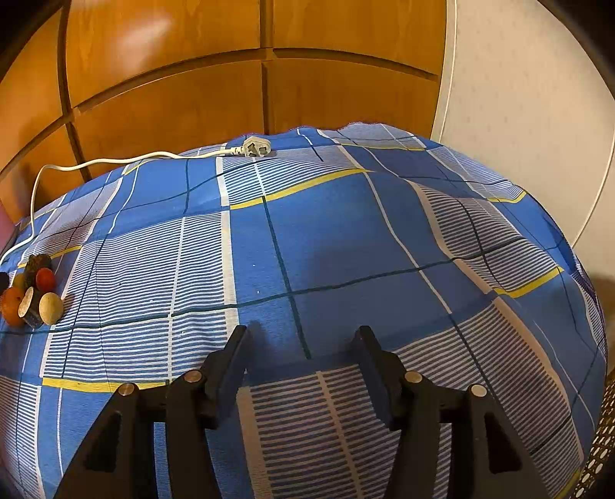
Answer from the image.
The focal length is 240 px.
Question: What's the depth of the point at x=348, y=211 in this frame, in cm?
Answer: 19.2 cm

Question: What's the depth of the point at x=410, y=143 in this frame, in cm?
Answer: 35.2 cm

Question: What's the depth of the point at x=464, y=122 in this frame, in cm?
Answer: 34.9 cm

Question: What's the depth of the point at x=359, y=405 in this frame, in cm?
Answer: 9.5 cm

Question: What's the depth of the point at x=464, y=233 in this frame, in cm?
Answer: 17.0 cm

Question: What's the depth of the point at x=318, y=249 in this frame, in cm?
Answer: 16.9 cm

